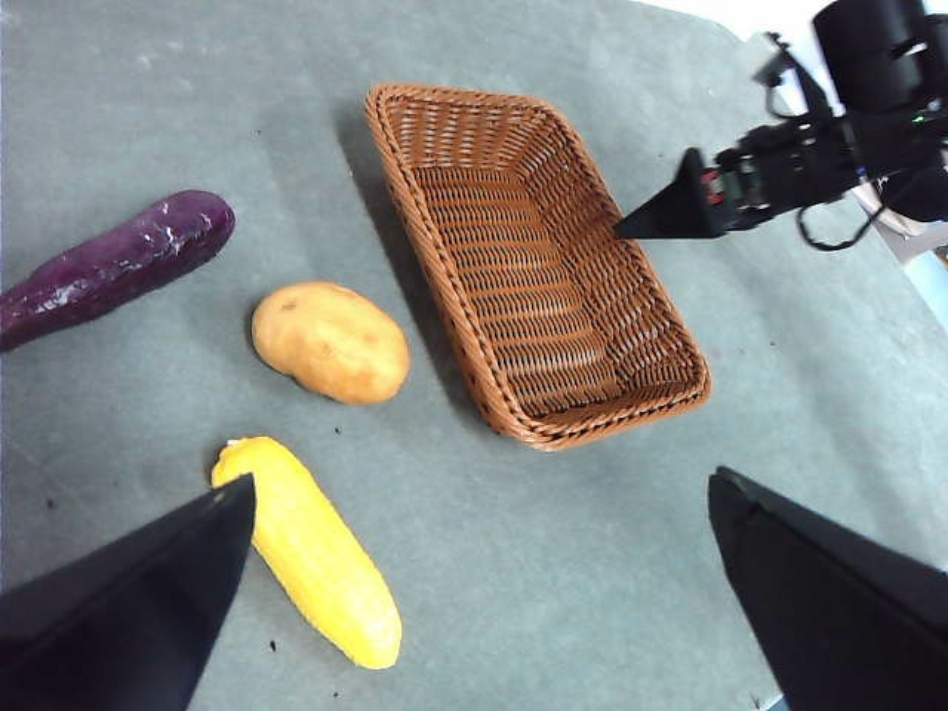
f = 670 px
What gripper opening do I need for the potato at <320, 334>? 6.0 cm
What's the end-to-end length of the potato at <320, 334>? 9.3 cm
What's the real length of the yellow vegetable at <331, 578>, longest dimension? 13.5 cm
